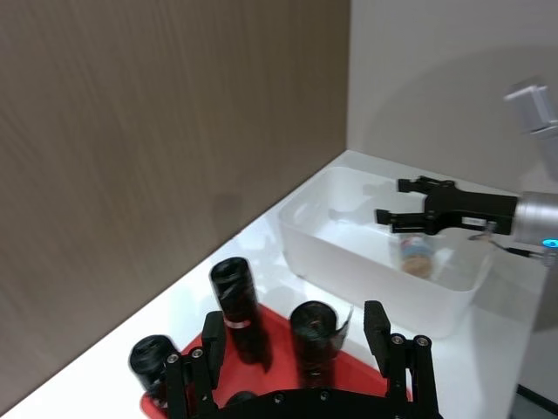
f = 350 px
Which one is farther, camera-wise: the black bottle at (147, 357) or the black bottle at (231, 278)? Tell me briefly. The black bottle at (231, 278) is the more distant one.
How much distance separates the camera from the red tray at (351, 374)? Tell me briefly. Roughly 398 millimeters from the viewpoint.
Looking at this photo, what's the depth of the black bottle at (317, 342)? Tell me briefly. That's 314 millimeters.
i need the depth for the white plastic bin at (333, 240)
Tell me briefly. Roughly 658 millimeters.
